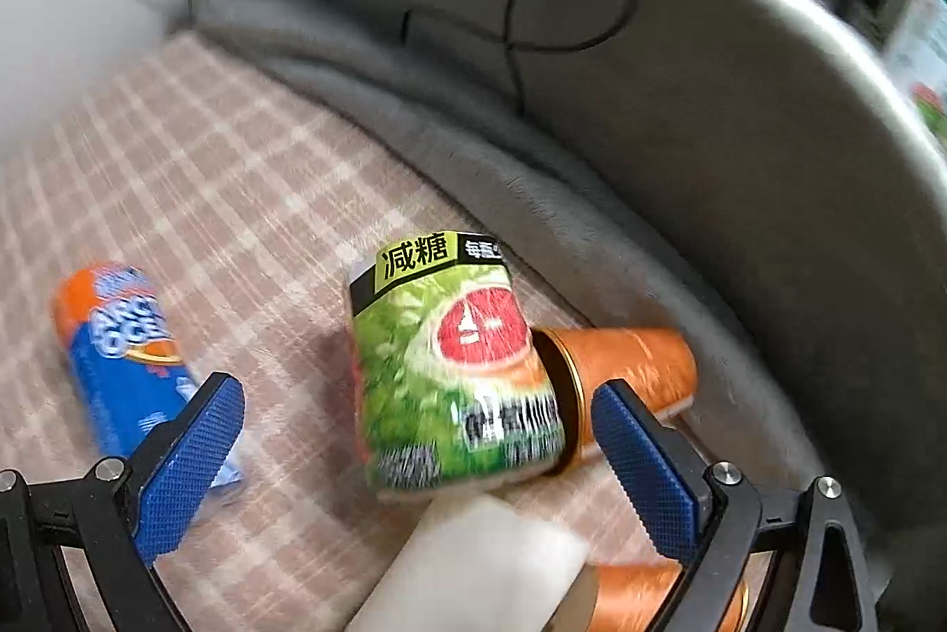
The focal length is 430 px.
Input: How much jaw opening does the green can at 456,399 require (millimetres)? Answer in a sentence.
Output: The green can at 456,399 is roughly 66 mm across.
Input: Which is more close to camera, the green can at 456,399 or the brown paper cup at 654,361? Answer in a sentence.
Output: Of the green can at 456,399 and the brown paper cup at 654,361, the camera is closer to the green can.
